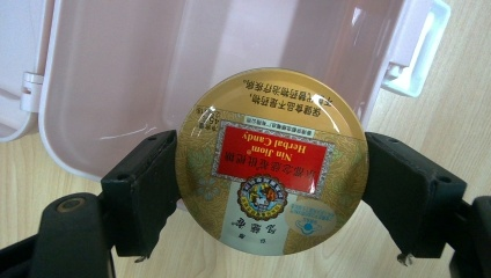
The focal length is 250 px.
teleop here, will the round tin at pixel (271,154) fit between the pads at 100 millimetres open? yep
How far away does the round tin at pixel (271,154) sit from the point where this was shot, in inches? 3.4
